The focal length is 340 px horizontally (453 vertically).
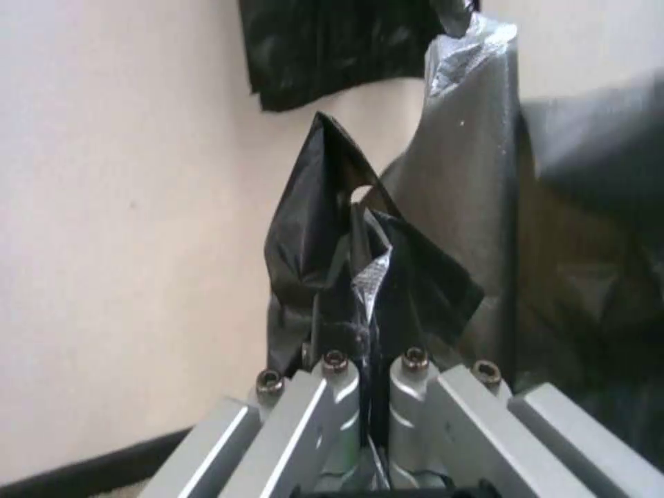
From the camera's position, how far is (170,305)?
0.419 meters

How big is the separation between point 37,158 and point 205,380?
0.280m

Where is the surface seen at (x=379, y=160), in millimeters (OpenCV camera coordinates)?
(63, -90, 434)

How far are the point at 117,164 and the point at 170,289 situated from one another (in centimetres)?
12.6

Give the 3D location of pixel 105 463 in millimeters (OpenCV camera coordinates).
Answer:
(-320, 222, 481)

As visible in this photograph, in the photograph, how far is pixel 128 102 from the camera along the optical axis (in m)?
0.315

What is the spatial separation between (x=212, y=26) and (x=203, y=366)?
32.4 cm

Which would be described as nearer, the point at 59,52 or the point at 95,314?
the point at 59,52

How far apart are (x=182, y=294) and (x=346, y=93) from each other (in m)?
0.269

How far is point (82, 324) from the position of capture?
394mm

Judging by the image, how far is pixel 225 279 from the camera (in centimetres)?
42.9

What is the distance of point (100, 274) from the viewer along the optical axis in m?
0.377

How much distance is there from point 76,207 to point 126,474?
32.1 cm

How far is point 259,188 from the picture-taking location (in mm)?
396

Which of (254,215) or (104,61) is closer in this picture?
(104,61)

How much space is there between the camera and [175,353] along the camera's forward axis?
1.472 ft

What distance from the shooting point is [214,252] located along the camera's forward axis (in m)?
0.410

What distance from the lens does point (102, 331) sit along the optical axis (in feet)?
1.329

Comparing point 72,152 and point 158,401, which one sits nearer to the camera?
point 72,152

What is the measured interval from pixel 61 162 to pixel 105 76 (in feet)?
0.258

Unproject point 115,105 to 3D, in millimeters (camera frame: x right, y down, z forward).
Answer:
(-199, -105, 313)
